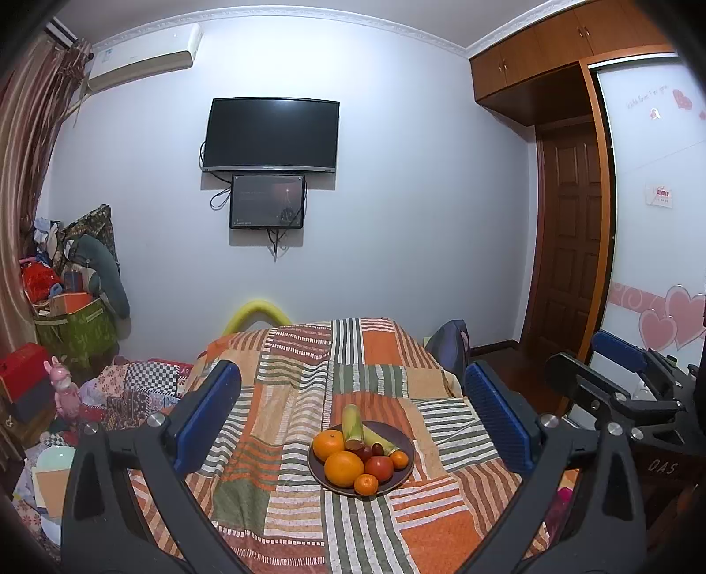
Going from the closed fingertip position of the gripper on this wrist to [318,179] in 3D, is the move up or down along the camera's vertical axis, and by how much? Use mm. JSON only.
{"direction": "up", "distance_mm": 620}

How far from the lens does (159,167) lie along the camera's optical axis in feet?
3.712

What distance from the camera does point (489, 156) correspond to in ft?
5.545

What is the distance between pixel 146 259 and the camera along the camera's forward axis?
1219mm

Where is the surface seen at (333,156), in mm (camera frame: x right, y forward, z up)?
(-115, 1347, 693)

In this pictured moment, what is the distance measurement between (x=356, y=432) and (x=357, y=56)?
1913 mm

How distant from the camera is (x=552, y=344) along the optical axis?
1.719m

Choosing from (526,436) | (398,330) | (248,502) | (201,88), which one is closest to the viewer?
(526,436)

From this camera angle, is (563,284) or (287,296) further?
(563,284)

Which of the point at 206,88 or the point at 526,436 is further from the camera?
the point at 206,88

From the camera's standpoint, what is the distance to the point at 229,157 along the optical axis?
3.901 ft

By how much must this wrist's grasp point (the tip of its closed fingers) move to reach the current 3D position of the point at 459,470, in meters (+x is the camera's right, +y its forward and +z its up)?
(0.188, 0.248, -0.298)

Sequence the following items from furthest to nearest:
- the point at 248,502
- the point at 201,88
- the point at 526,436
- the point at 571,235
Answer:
the point at 571,235 > the point at 201,88 > the point at 248,502 > the point at 526,436

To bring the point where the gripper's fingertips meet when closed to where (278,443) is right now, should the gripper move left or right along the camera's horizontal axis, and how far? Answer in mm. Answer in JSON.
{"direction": "left", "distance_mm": 148}

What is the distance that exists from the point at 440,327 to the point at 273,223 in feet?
4.333

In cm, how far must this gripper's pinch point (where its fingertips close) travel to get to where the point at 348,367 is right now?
63.0

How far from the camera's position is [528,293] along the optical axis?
6.542 ft

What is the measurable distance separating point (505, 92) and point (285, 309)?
204.9 centimetres

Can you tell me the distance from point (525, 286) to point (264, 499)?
238.6cm

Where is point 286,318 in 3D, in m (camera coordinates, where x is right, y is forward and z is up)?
(-0.392, 1.523, -0.194)

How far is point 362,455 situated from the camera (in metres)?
0.395

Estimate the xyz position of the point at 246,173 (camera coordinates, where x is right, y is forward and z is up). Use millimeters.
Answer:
(-559, 1248, 576)

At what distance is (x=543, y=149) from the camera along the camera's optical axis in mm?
1650

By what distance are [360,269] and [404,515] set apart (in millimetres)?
1383

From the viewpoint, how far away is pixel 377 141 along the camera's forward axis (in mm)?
1456

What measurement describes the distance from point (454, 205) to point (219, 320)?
64.95 inches
